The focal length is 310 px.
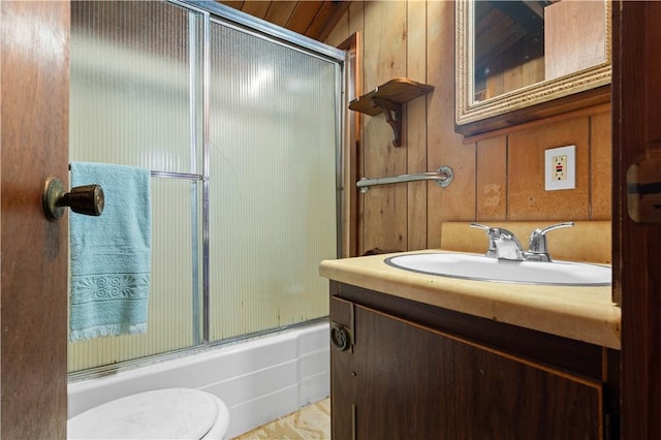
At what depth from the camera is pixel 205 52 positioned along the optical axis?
1.21 meters

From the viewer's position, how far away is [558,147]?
2.75ft

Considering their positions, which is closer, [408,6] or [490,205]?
[490,205]

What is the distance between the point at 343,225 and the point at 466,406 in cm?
116

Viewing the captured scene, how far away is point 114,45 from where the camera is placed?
105 cm

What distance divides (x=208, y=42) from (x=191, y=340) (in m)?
1.14

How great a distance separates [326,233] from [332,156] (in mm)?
394

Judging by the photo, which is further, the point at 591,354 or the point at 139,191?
the point at 139,191

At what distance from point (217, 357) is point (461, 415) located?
98 cm

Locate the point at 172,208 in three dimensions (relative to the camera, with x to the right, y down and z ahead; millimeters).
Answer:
(-579, -44, 1149)

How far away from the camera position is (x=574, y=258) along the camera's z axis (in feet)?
2.55

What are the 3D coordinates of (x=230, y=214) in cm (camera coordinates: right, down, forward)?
(-40, -2, 127)

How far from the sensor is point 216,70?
4.08 feet

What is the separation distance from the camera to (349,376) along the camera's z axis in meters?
0.68

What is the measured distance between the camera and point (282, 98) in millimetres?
1426

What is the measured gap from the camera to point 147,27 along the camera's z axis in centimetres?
110

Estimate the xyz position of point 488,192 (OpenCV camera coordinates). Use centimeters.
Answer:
(50, -9, 99)

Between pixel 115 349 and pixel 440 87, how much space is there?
4.77ft

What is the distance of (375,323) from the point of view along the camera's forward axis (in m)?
0.62

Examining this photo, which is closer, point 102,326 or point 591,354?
point 591,354

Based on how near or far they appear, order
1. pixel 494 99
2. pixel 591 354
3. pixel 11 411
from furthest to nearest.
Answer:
pixel 494 99 > pixel 591 354 > pixel 11 411

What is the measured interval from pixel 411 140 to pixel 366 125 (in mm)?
301

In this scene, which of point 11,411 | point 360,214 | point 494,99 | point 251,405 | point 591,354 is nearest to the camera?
point 11,411
